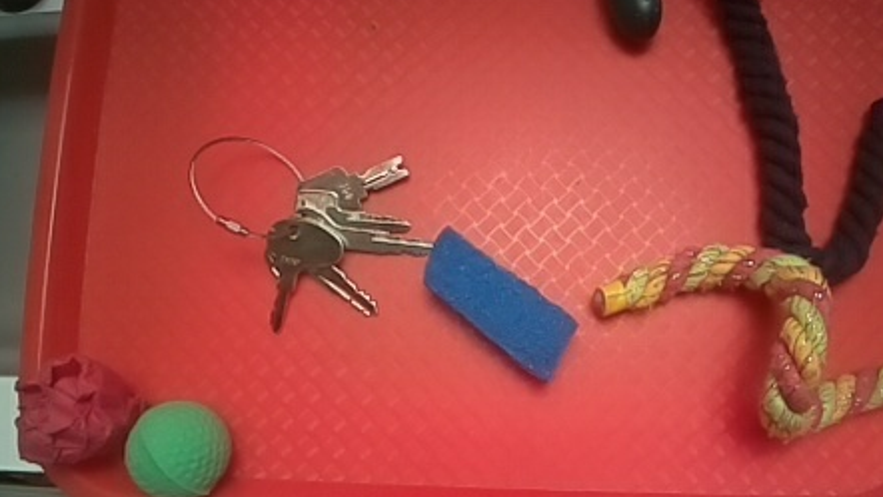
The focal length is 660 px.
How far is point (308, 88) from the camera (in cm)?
30.4
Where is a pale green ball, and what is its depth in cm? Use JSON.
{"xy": [178, 450], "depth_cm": 25.7}
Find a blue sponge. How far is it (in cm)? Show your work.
Position in the image: (502, 300)
Edges: (477, 332), (517, 277)
Span in pixels = √((517 - 477)² + (332 - 277)²) = 68 px
Actual span ≈ 2.9 cm
Depth = focal length · actual span / span in pixels = 660 · 2.9 / 68 = 28.1 cm
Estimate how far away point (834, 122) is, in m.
0.298
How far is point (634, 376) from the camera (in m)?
0.289
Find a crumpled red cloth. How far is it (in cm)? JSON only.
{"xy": [74, 414], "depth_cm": 25.8}
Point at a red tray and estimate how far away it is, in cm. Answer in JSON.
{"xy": [482, 58], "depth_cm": 30.5}
